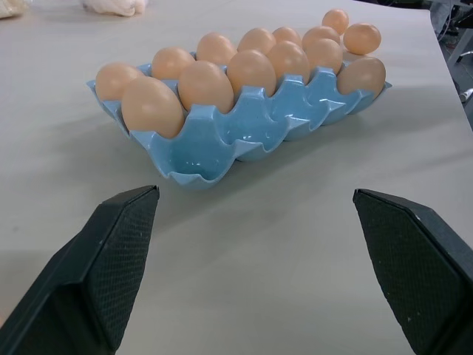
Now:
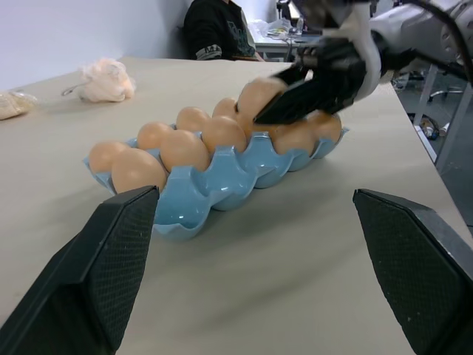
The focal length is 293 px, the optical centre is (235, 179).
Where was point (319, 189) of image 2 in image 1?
[348, 150]
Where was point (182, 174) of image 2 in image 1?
[202, 114]
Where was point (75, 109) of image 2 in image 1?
[77, 18]
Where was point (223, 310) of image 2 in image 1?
[239, 273]
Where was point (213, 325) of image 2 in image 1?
[227, 289]
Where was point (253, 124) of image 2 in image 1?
moved
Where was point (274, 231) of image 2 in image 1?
[297, 191]
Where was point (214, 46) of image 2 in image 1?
out of view
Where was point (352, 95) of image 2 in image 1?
moved
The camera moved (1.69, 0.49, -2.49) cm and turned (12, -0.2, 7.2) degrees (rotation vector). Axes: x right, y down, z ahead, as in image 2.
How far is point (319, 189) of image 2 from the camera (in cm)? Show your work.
Match in image 1: (348, 150)
Lens distortion: small
Corrected for the turn = (348, 150) rotated by (-12, 0.2, -7.2) degrees = (348, 197)
Shift in x = 348 − 319 = 29 px
Pixels from centre = 348 − 235 = 113 px
Depth = (focal length × move right − pixels from centre × move ahead) / shift = (293 × 1.69 − 113 × (-2.49)) / 29 = (495.17 − (-281.37)) / 29 = 776.54 / 29 = 26.8 cm
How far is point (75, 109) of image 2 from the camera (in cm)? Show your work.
Match in image 1: (77, 18)
Lens distortion: small
Corrected for the turn = (77, 18) rotated by (-12, 0.2, -7.2) degrees = (77, 109)
Shift in x = 77 − 75 = 2 px, too small to triangulate
Estimated depth ≈ 50.9 cm
